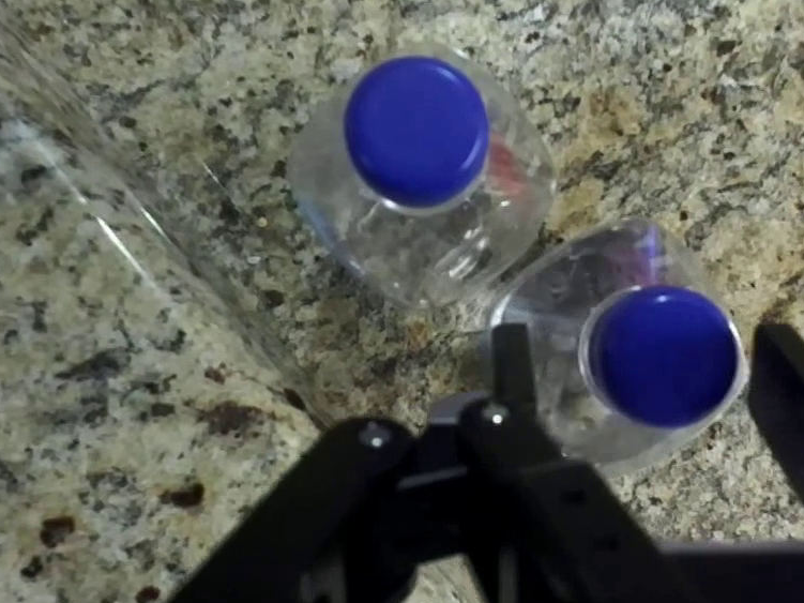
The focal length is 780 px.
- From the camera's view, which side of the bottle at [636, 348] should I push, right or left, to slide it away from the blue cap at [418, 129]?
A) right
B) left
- B)
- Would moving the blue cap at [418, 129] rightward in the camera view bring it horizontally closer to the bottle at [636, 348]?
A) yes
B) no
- A)
